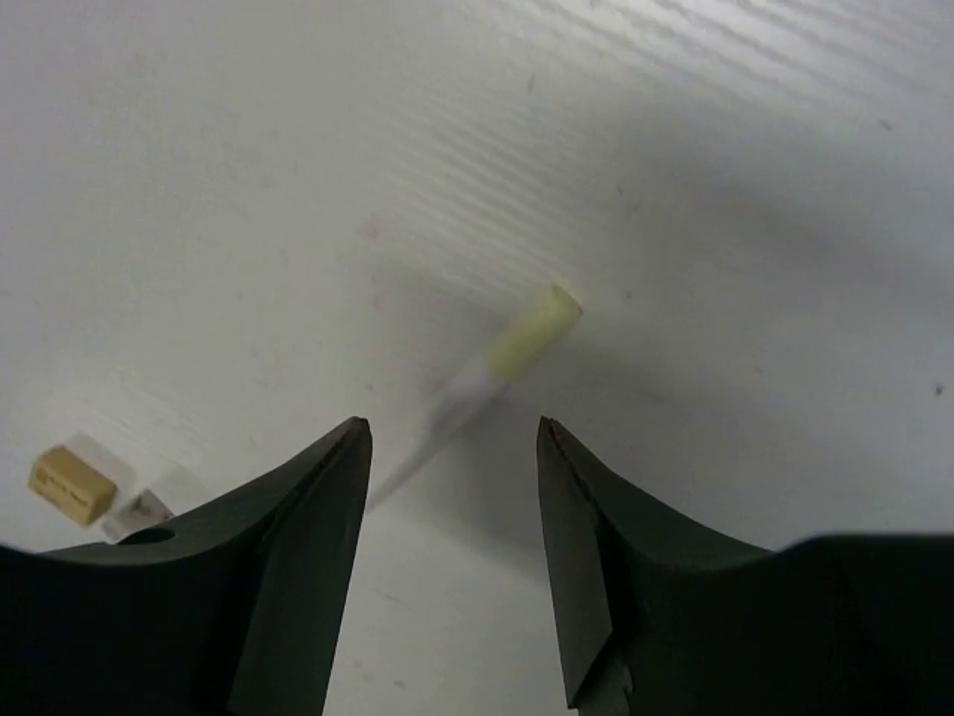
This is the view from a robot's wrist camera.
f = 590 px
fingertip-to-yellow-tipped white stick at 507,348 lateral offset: 15 mm right
